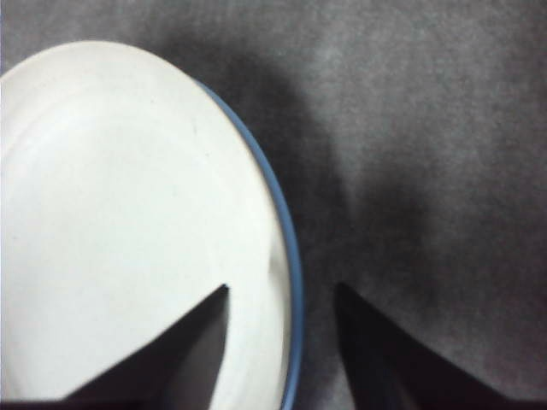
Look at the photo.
Q1. What's the horizontal offset of the white plate located at column 119, row 213 from the tool tip in this view?
A1. 74 millimetres left, roughly.

Q2. What's the z-distance of the white plate located at column 119, row 213 from the camera?
A2. Close to 176 millimetres.

